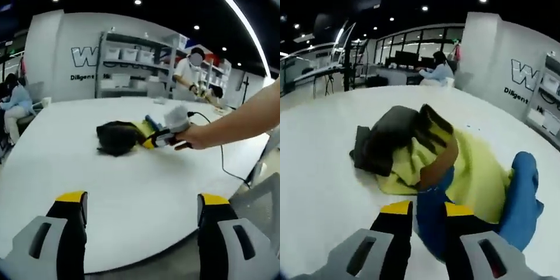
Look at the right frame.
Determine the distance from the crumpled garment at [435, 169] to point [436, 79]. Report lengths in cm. About 203 cm
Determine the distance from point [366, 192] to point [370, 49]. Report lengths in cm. About 681 cm
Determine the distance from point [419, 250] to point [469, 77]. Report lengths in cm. About 239 cm
